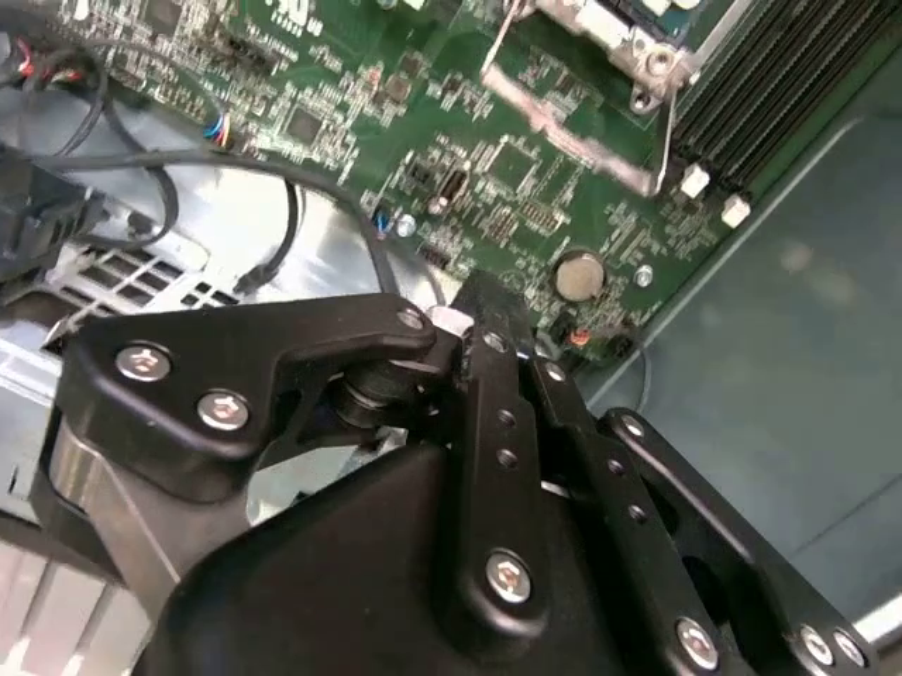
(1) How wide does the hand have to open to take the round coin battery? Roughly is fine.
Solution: 1 inch
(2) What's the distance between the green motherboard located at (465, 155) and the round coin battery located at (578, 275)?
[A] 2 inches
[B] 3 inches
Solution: B
